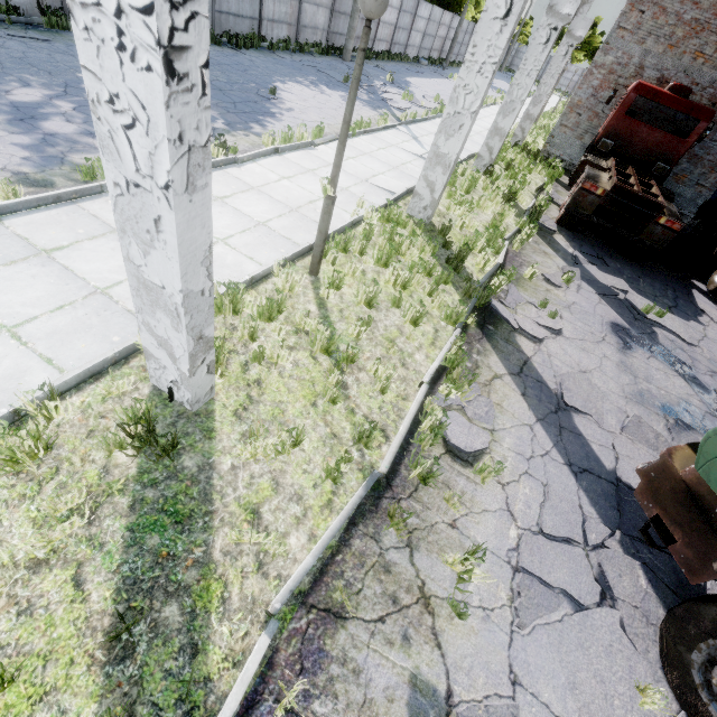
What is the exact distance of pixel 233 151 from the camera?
8172mm

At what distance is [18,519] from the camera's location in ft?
8.91

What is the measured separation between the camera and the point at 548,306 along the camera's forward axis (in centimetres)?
729

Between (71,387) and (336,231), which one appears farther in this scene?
(336,231)

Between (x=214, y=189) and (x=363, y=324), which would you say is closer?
(x=363, y=324)

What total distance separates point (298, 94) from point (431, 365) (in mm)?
13327

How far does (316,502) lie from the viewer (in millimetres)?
3410

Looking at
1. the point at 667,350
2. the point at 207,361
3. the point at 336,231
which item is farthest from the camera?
the point at 667,350

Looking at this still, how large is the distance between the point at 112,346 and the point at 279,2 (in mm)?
22020

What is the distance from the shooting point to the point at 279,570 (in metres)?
2.95

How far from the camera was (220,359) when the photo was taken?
151 inches

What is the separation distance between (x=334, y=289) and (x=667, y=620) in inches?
208

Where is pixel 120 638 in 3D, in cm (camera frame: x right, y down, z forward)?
(-162, 190, 244)

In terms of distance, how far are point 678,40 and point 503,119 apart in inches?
365

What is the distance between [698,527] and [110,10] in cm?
511

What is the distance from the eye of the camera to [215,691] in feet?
7.84

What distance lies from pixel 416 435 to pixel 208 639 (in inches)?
101

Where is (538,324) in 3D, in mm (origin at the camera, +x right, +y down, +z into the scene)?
(3395, -645, 6770)

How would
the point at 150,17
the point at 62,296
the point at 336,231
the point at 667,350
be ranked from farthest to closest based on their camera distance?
1. the point at 667,350
2. the point at 336,231
3. the point at 62,296
4. the point at 150,17

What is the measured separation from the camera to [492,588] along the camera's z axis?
332 centimetres

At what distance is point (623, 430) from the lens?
17.5 feet

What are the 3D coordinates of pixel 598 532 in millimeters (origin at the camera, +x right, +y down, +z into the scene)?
(2677, 1941, 3994)

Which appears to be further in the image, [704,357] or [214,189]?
[704,357]
